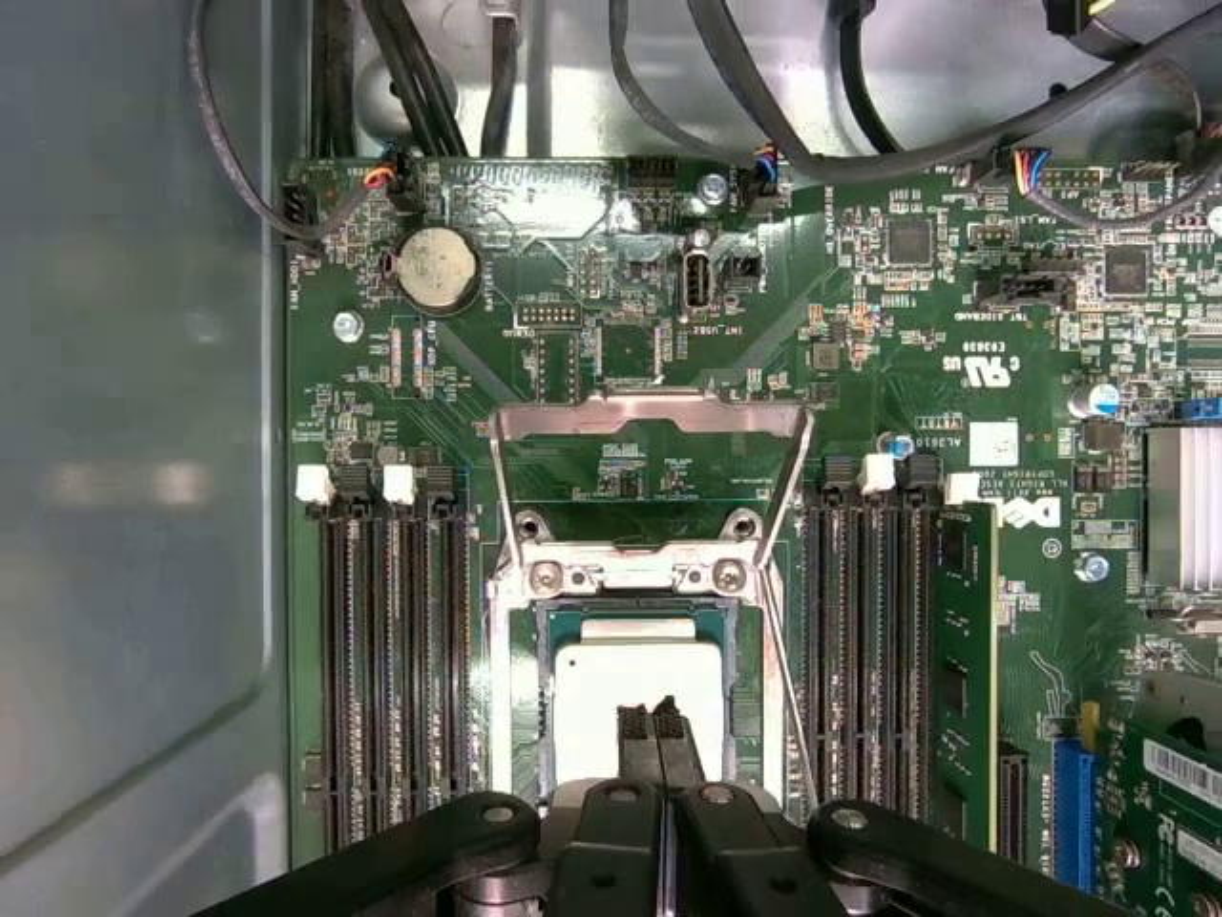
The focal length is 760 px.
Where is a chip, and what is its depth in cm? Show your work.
Position in the image: (1127, 262)
Edge pixels: (1126, 245), (1126, 295)
Apparent size = 295 − 245 = 50 px
Actual size ≈ 1.3 cm
Depth = focal length × actual size ÷ apparent size = 760 × 1.3 ÷ 50 = 19.8 cm
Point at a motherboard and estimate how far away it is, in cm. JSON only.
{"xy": [837, 469], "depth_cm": 18.0}
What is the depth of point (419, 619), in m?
0.19
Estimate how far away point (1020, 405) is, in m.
0.20
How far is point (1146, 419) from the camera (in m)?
0.20
